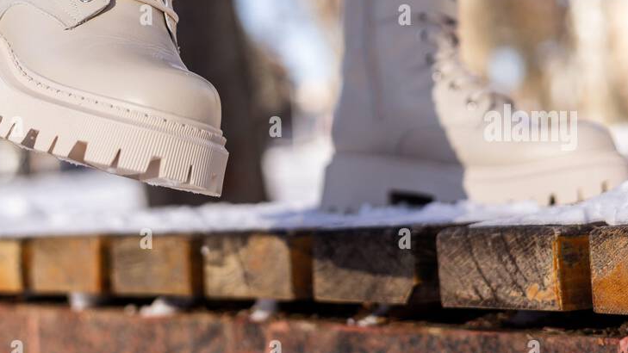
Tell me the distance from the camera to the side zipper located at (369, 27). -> 5 feet
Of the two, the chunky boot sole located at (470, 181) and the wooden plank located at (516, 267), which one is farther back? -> the chunky boot sole
